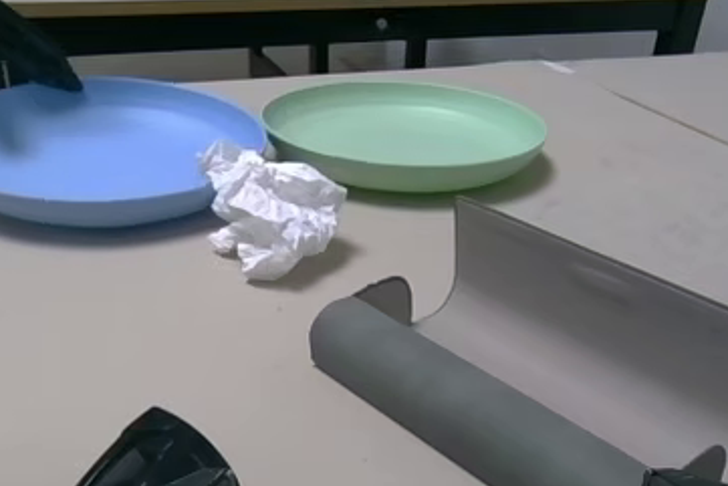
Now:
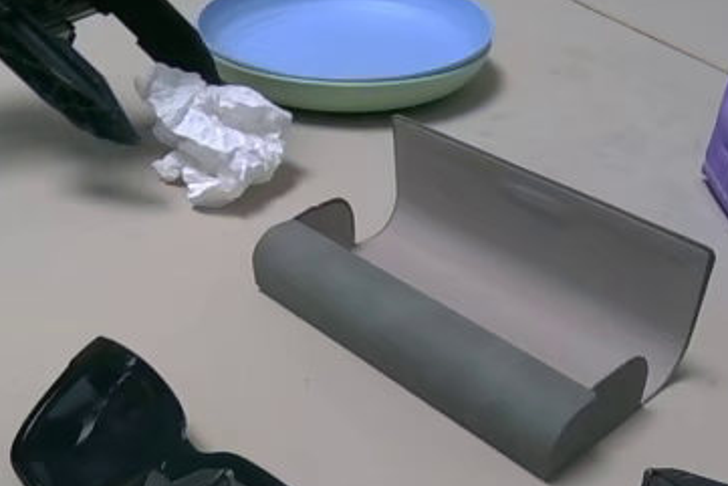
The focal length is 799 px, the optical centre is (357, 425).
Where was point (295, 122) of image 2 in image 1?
[350, 198]
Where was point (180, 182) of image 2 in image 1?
[234, 255]
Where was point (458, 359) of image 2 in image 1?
[527, 443]
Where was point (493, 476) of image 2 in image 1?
out of view
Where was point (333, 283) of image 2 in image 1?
[393, 360]
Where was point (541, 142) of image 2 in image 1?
[596, 228]
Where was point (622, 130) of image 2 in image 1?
[677, 218]
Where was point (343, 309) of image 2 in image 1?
[403, 387]
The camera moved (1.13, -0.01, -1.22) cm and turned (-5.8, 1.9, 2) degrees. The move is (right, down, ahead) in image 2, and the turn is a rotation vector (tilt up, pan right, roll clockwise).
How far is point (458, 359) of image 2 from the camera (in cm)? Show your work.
Same point in image 1: (527, 443)
Lens distortion: small
Corrected for the turn = (527, 443) rotated by (5.8, -1.9, -2) degrees = (499, 357)
Disparity in x = 499 - 458 = 41 px
Pixels from centre = 499 - 357 = 142 px
Depth = (focal length * move right - pixels from centre * move ahead) / disparity = (799 * 1.13 - 142 * (-1.22)) / 41 = (902.87 - (-173.24)) / 41 = 1076.11 / 41 = 26.2 cm
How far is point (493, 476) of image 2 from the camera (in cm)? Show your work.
Same point in image 1: out of view, so can't triangulate
Estimated depth ≈ 25.3 cm
